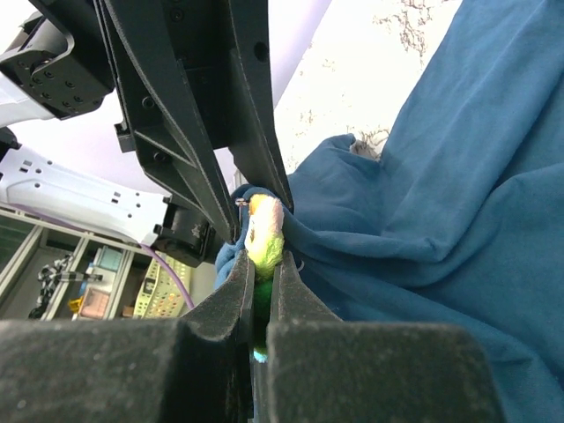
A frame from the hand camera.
- How far is the cloth at pixel 443,231 in front of your fingers, counting only the direction they point, in centimeters?
= 3.2
- Need the left-right offset of the cloth at pixel 443,231 wrt the fingertips. Answer in centimeters.
= right by 9.3
